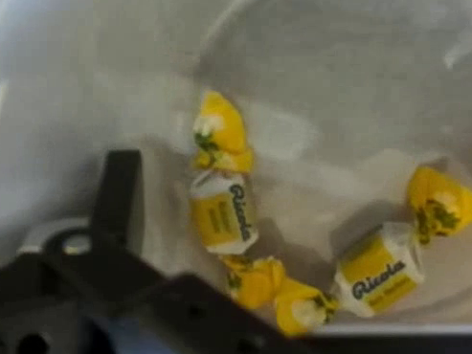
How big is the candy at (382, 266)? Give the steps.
True size: about 2.5 cm
Edge pixels: (339, 301), (417, 240)
Size in the image = sqrt((417 - 339)^2 + (301 - 240)^2) = 99 px
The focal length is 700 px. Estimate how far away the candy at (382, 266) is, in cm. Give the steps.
Distance = focal length * true size / size in the image = 700 * 2.5 / 99 = 17.7 cm
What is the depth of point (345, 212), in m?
0.186
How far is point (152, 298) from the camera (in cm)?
9.3
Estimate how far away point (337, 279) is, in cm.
18.3
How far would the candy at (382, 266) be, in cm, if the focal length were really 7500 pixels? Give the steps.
Distance = focal length * true size / size in the image = 7500 * 2.5 / 99 = 189.4 cm
